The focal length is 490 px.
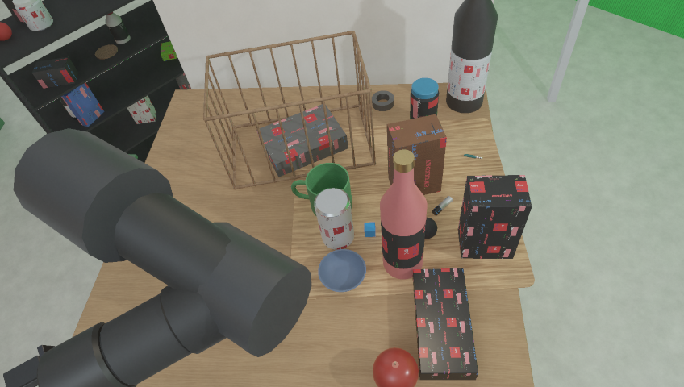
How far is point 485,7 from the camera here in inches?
38.01

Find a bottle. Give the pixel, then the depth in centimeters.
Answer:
[402, 220], 76.2 centimeters

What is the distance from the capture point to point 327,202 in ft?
2.903

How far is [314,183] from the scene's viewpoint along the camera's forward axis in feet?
3.342

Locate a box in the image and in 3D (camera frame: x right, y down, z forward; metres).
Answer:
(299,139), at (-0.096, -0.121, 1.097)

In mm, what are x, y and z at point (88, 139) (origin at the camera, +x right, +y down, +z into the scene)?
(-252, -54, 484)

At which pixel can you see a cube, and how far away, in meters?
(369, 230), 0.960 meters

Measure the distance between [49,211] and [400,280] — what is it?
0.616 m

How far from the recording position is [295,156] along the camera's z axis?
1069 mm

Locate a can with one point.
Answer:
(335,218)

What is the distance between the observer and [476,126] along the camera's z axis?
113.3 centimetres

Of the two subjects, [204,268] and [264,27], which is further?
[264,27]

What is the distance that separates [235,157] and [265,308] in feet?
2.391

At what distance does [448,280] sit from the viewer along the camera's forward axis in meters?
0.863

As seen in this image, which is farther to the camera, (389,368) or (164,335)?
(389,368)

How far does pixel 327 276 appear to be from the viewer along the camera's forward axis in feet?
3.024

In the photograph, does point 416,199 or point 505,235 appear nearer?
point 416,199

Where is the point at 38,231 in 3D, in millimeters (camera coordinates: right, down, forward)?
(-1396, 176, 2235)

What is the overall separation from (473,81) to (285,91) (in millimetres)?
480

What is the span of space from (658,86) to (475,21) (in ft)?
6.453

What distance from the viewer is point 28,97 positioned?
1877mm
